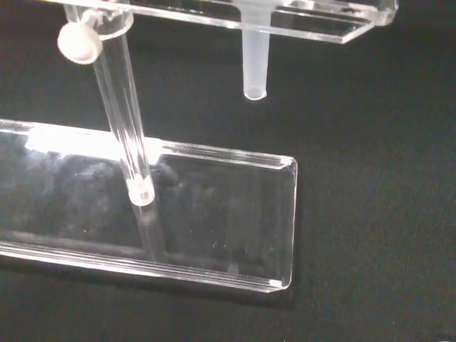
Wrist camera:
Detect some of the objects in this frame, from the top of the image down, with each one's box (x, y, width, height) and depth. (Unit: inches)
clear acrylic rack: [0, 0, 398, 292], 11.1 in
white plastic cap: [58, 23, 45, 42], 5.8 in
clear glass tube: [93, 34, 62, 173], 7.2 in

